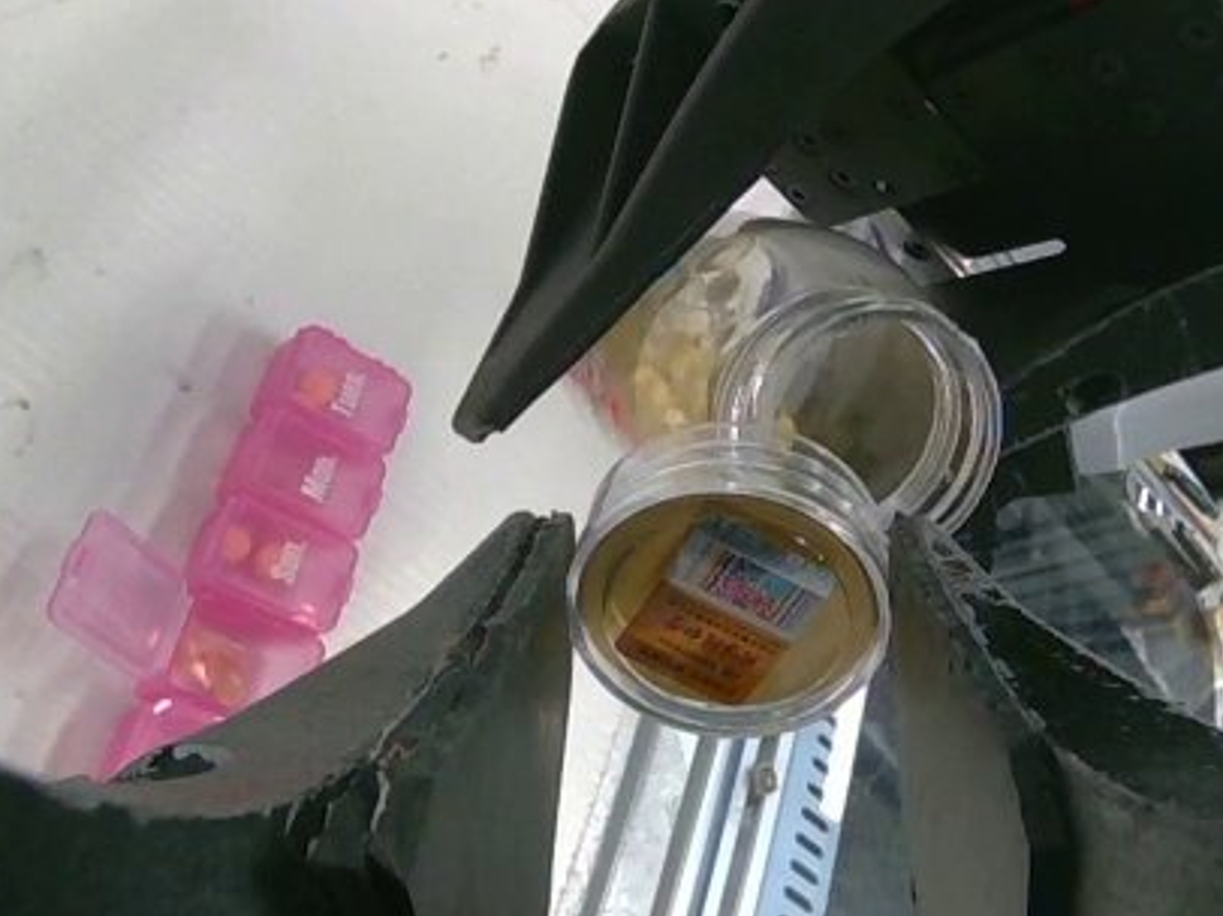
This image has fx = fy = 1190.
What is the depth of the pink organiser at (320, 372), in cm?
34.4
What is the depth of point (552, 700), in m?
0.087
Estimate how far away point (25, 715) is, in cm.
27.7
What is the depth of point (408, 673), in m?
0.092
